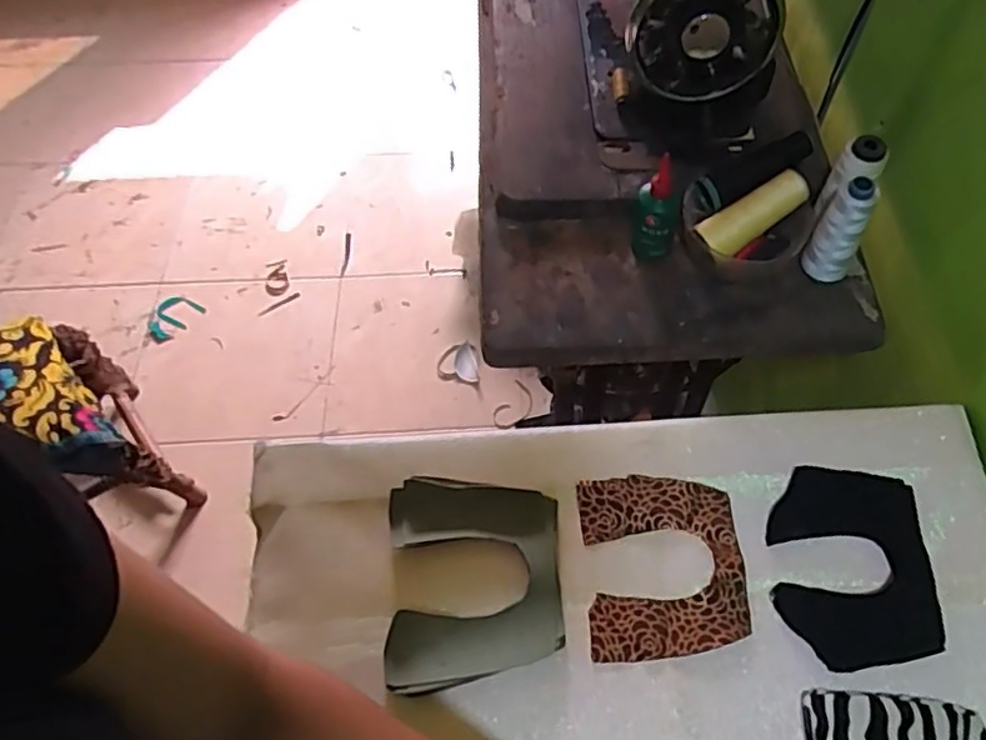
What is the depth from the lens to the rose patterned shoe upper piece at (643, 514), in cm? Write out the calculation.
Opposite edges: (663, 477), (663, 659)
True span across the line of sight: about 14.2 cm
Span in the image = 659 - 477 = 182 px
Focal length: about 720 px
Depth = focal length * true span / span in the image = 720 * 14.2 / 182 = 56.2 cm
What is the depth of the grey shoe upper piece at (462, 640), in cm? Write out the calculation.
Opposite edges: (434, 477), (434, 692)
True span across the line of sight: about 16.2 cm
Span in the image = 692 - 477 = 215 px
Depth = focal length * true span / span in the image = 720 * 16.2 / 215 = 54.3 cm
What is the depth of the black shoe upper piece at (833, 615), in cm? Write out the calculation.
Opposite edges: (851, 471), (851, 672)
True span across the line of sight: about 15.6 cm
Span in the image = 672 - 471 = 201 px
Depth = focal length * true span / span in the image = 720 * 15.6 / 201 = 55.9 cm
